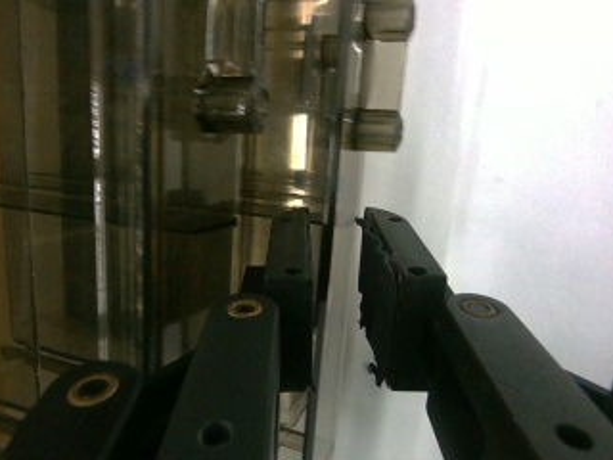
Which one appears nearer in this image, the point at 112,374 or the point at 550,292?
the point at 112,374

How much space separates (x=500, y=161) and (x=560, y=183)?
0.061ft

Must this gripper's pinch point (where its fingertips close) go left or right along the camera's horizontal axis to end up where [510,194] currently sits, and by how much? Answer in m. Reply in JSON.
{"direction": "right", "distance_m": 0.059}

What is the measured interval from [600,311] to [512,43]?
0.294 ft

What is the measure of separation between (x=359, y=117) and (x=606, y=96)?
0.090 m

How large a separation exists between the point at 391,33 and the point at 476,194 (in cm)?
7.7

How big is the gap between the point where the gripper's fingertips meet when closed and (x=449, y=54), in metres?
0.079

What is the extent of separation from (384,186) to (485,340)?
0.307 feet

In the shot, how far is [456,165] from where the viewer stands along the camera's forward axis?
5.57 inches

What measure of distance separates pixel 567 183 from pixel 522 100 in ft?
0.097

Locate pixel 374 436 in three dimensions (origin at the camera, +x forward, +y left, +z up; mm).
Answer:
(166, -27, -82)

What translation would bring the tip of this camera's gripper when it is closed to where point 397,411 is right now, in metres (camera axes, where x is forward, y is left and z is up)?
(0.048, -0.028, -0.064)

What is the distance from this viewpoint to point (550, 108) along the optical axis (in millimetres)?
130

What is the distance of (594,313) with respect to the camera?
13.4cm

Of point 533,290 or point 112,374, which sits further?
point 533,290

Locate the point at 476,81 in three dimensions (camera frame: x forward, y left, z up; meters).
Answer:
(0.136, -0.055, 0.048)

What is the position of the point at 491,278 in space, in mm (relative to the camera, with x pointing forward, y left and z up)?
(143, -63, -17)

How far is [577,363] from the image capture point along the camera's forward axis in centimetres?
13.8

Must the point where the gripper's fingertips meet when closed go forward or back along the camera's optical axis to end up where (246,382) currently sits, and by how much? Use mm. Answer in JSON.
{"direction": "back", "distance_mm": 58}

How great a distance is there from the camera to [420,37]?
13.9cm

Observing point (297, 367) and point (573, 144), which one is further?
point (573, 144)

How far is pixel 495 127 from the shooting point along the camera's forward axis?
136 mm

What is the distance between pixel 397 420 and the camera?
0.530 feet

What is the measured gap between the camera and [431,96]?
0.141 m

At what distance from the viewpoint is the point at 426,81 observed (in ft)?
0.460
